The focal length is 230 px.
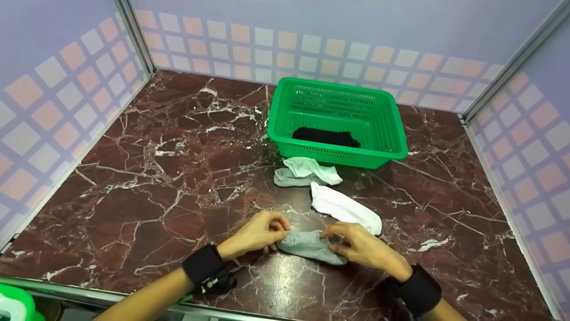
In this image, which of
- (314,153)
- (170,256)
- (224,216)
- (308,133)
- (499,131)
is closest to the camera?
(170,256)

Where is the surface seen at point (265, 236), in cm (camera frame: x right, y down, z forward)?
(-4.1, 13.4, 43.9)

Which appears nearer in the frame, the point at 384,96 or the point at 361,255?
the point at 361,255

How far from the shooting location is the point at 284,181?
1.961 ft

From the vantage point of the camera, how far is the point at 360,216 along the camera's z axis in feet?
1.82

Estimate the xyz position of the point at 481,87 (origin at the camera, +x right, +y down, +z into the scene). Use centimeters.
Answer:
(66.4, -26.6, 79.9)

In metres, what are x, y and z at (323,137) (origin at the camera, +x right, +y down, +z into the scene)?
(0.106, -0.081, 0.679)

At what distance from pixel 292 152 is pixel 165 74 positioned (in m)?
0.57

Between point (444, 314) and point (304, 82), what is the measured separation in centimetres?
63.6

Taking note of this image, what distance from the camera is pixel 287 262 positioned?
0.49 metres

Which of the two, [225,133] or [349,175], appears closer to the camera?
[349,175]

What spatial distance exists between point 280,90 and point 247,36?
0.817 feet

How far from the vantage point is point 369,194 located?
0.61m

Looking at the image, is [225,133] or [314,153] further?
[225,133]

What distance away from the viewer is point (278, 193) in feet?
1.94

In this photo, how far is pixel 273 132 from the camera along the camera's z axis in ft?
1.90

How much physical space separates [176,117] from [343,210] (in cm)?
56.1

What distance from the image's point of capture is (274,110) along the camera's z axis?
621mm

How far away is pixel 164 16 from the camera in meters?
0.75

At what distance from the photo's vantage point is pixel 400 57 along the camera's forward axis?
2.487 ft

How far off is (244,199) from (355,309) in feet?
1.08

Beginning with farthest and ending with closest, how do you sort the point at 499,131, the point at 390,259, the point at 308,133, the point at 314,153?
the point at 499,131, the point at 308,133, the point at 314,153, the point at 390,259

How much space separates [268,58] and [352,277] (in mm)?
718
